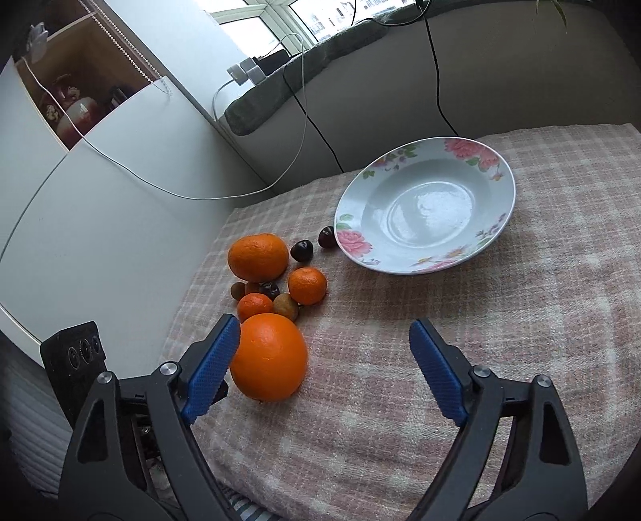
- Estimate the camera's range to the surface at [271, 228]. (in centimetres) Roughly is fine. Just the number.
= 39
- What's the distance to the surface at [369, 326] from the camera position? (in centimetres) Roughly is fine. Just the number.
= 19
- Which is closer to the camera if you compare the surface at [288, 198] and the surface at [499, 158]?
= surface at [499, 158]
